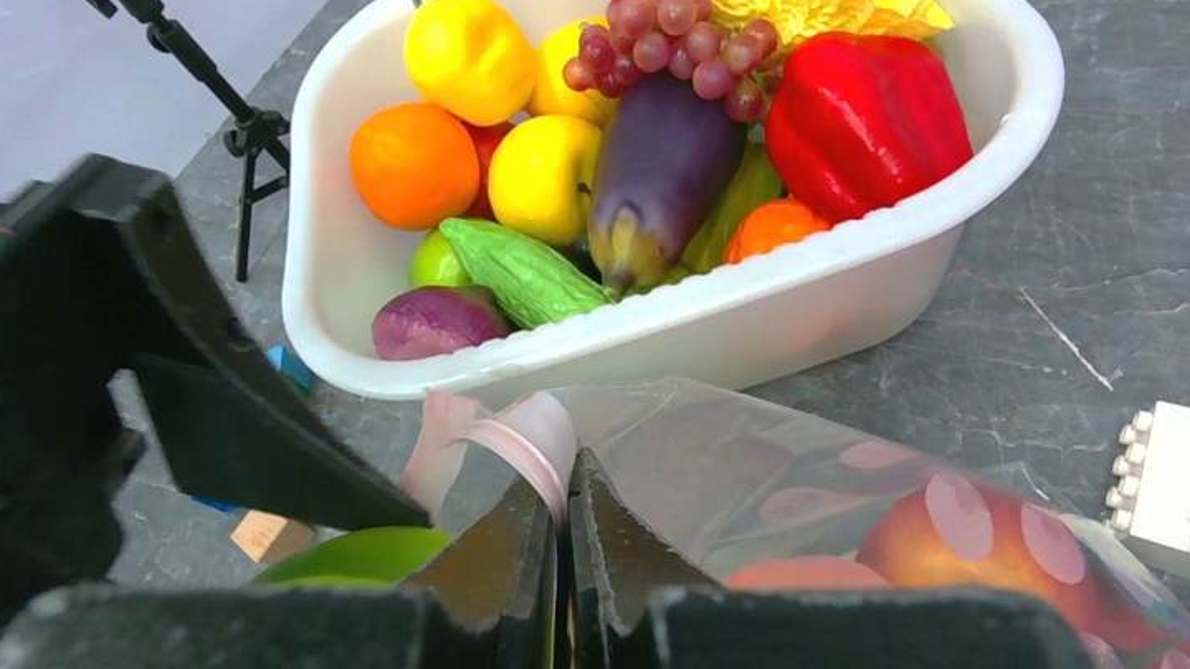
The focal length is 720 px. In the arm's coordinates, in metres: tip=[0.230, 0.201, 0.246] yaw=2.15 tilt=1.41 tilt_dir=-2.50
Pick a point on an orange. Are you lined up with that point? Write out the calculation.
Orange: at (414, 162)
Where the gripper would land, going straight down: (718, 641)
Error right in the picture ~ -0.128 m
Error up in the picture ~ 0.240 m
Picture right, in the arm's axes = (cos(yaw), sin(yaw)) = (cos(2.15), sin(2.15)) = (-0.547, 0.837)
Picture up, in the arm's axes = (-sin(yaw), cos(yaw)) = (-0.837, -0.547)
Move = error right * picture right + error up * picture up = -0.128 * (-0.547, 0.837) + 0.240 * (-0.837, -0.547) = (-0.131, -0.238) m
Target = tip + move = (0.230, 0.201) + (-0.131, -0.238) = (0.099, -0.037) m
Distance to move = sqrt((-0.131)**2 + (-0.238)**2) = 0.272 m
Lined up (within 0.02 m)? 0.272 >= 0.02, so no
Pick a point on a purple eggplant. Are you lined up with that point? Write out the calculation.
Purple eggplant: at (671, 146)
Where the gripper would land, going straight down: (718, 641)
Error right in the picture ~ 0.014 m (measured in the arm's xy plane; from this camera angle, the point appears left of the landing spot)
Error up in the picture ~ 0.208 m
Picture right, in the arm's axes = (cos(yaw), sin(yaw)) = (cos(2.15), sin(2.15)) = (-0.547, 0.837)
Picture up, in the arm's axes = (-sin(yaw), cos(yaw)) = (-0.837, -0.547)
Move = error right * picture right + error up * picture up = 0.014 * (-0.547, 0.837) + 0.208 * (-0.837, -0.547) = (-0.182, -0.102) m
Target = tip + move = (0.230, 0.201) + (-0.182, -0.102) = (0.048, 0.099) m
Distance to move = sqrt((-0.182)**2 + (-0.102)**2) = 0.209 m
Lined up (within 0.02 m)? 0.209 >= 0.02, so no
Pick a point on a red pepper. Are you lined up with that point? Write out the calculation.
Red pepper: at (866, 121)
Where the gripper would land, going straight down: (718, 641)
Error right in the picture ~ 0.095 m
Error up in the picture ~ 0.169 m
Picture right, in the arm's axes = (cos(yaw), sin(yaw)) = (cos(2.15), sin(2.15)) = (-0.547, 0.837)
Picture up, in the arm's axes = (-sin(yaw), cos(yaw)) = (-0.837, -0.547)
Move = error right * picture right + error up * picture up = 0.095 * (-0.547, 0.837) + 0.169 * (-0.837, -0.547) = (-0.193, -0.013) m
Target = tip + move = (0.230, 0.201) + (-0.193, -0.013) = (0.037, 0.188) m
Distance to move = sqrt((-0.193)**2 + (-0.013)**2) = 0.193 m
Lined up (within 0.02 m)? 0.193 >= 0.02, so no
